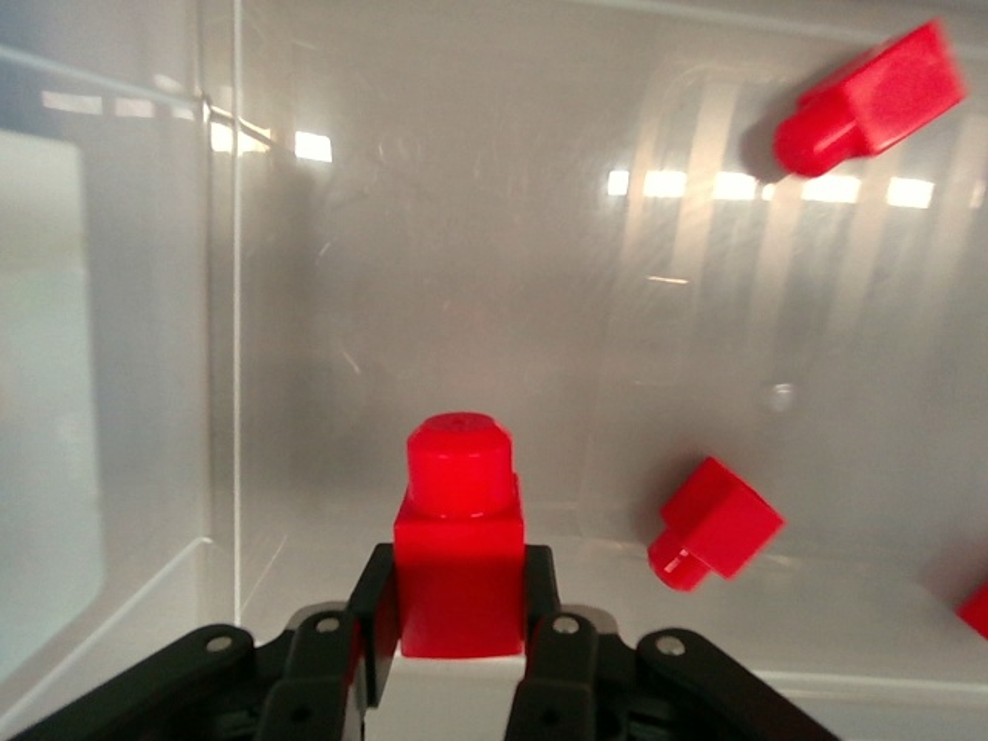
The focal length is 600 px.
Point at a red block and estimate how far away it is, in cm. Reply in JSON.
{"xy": [457, 525], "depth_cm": 13.7}
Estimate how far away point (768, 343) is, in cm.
27.3
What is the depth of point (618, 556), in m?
0.299
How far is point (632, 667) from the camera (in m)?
0.112
